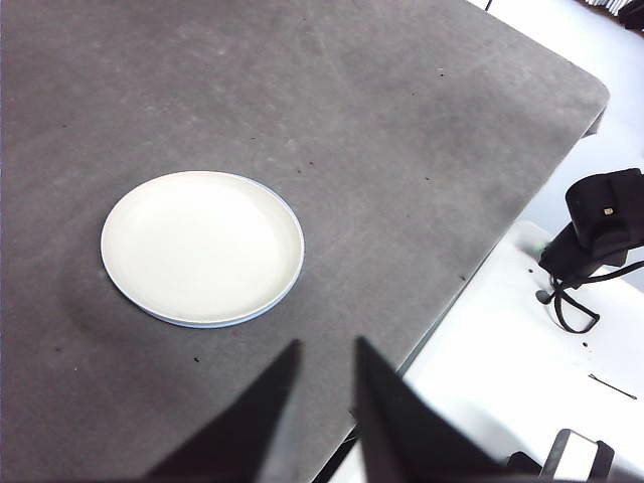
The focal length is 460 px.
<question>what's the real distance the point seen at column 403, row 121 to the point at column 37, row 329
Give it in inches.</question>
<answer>21.6</answer>
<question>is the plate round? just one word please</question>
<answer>yes</answer>
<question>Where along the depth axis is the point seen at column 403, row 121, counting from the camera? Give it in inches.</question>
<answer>28.0</answer>
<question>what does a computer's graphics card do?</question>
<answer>it handles drawing the images and video that show up on the screen.</answer>
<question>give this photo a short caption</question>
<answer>white plate on a dark grey tabletop</answer>
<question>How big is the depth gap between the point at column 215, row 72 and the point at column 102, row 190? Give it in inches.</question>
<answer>6.2</answer>
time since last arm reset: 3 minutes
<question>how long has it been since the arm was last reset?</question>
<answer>3 minutes</answer>
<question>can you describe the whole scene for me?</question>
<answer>a round, pale plate with a thin bluish rim sits on a mottled dark grey tabletop with a rounded corner. off to the right, past the table's edge, there's a white surface with a black object and a looped cable. something dark and blurry pokes in at the bottom of the view.</answer>
